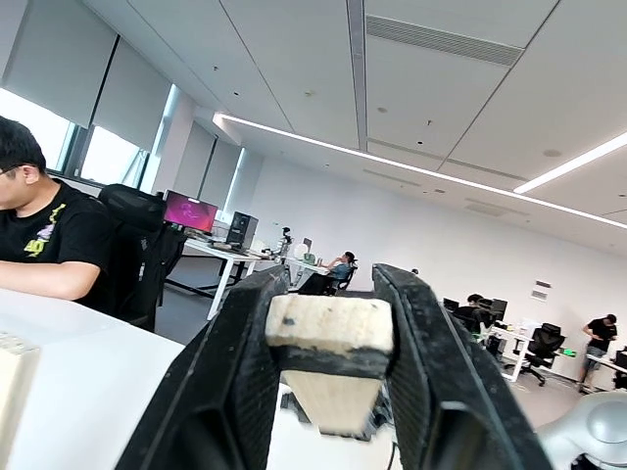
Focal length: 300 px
How far does the camera sit from point (328, 355)?
Answer: 6.8 cm
9 cm — is point (272, 376) closer than that to the camera?
Answer: Yes
distance camera point (326, 365)
Answer: 7.0 cm
What's the distance to point (24, 151) from the camera position?
Answer: 83.7 cm
How much distance separates the camera from point (61, 455)?
Answer: 37.7 cm
Point (313, 389) or point (339, 322), farther from camera?
Answer: Point (313, 389)
If you measured straight from point (272, 376) to point (61, 455) with a ruler, what would you get?
Answer: 50.2 cm
For the log: distance between point (326, 365) and point (328, 355)?
Answer: 0.4 cm
